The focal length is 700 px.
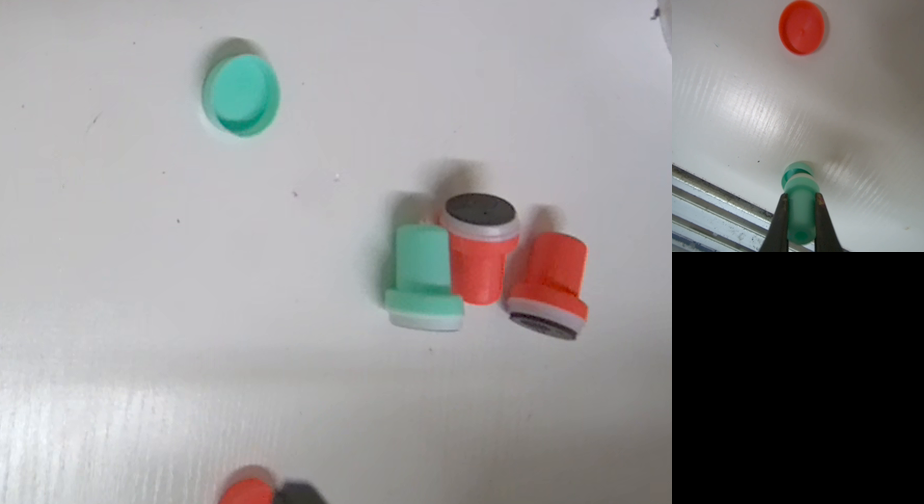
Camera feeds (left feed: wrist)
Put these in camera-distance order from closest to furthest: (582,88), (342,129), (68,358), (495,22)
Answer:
(68,358), (342,129), (495,22), (582,88)

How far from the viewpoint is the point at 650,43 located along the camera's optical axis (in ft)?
1.17

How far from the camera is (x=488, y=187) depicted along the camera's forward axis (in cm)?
31.9

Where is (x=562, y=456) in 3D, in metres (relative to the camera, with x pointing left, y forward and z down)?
(-0.088, 0.376, 0.080)

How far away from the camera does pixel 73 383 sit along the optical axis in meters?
0.23

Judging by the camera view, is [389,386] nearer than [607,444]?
Yes

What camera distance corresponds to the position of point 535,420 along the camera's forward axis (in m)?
0.36

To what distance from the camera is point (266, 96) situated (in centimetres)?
24.8

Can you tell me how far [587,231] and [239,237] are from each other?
6.58 inches

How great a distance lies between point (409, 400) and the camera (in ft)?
1.05

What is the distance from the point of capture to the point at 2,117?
0.644 ft

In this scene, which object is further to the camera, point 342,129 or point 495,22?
point 495,22

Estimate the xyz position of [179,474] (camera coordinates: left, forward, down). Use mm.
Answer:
(57, 263, 75)

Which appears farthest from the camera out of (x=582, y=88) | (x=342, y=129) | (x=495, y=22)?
(x=582, y=88)

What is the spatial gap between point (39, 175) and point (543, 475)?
0.26m

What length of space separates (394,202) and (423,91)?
41 mm

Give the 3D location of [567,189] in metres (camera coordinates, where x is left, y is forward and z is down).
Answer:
(-0.089, 0.345, -0.028)

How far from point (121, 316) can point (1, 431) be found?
0.175 ft

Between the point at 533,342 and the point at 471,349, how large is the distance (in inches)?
1.32

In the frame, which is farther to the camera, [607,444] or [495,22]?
[607,444]

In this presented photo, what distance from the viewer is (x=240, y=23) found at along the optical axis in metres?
0.24

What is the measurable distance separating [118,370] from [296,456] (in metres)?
0.08

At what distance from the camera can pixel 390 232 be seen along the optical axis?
0.29 metres
